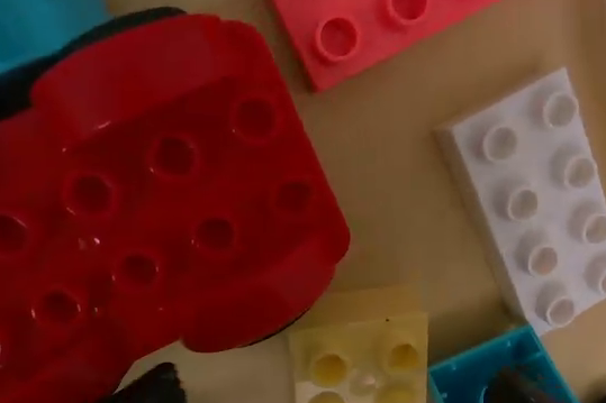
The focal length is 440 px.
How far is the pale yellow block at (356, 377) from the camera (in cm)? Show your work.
Real span: about 3.1 cm
Edge pixels: (295, 382), (425, 372)
Span in pixels = sqrt((425 - 295)^2 + (382 - 372)^2) = 130 px
Depth = focal length * real span / span in pixels = 440 * 3.1 / 130 = 10.5 cm
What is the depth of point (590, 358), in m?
0.139
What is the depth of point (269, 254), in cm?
8.3
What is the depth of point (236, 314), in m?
0.083
